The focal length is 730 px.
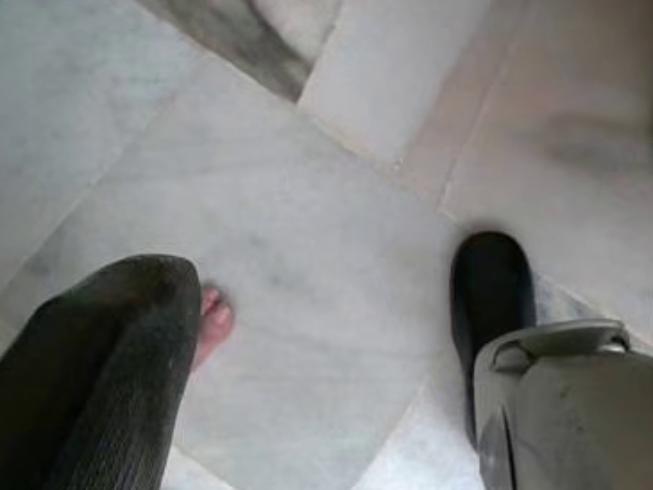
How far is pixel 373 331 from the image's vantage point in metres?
0.66

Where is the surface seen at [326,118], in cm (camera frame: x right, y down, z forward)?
(0.0, -11.6, 66.5)

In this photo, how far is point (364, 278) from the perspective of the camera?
66.4 centimetres

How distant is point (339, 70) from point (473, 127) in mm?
133

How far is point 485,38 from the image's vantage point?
641 millimetres

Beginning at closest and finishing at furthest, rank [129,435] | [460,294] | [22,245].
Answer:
1. [129,435]
2. [460,294]
3. [22,245]

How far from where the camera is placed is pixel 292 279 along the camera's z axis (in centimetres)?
67.4

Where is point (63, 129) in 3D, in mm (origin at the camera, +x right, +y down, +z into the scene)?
(-250, -110, 707)

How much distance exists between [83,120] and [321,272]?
27.0cm

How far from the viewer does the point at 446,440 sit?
65.4 centimetres

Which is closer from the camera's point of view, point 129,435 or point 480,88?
point 129,435

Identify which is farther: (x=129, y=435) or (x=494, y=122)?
(x=494, y=122)

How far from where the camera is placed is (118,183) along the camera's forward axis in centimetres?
69.9

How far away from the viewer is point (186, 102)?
684 mm

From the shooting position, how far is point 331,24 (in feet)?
2.16

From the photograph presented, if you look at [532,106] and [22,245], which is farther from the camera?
[22,245]

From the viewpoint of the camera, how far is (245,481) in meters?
0.69

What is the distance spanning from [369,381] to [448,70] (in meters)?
0.29

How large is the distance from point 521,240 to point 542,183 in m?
0.06

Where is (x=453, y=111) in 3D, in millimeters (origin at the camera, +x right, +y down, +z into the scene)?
(115, -121, 649)

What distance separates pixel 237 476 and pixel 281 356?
0.395 feet

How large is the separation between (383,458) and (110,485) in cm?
61.9

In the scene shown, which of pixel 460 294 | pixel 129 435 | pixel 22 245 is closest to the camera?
pixel 129 435
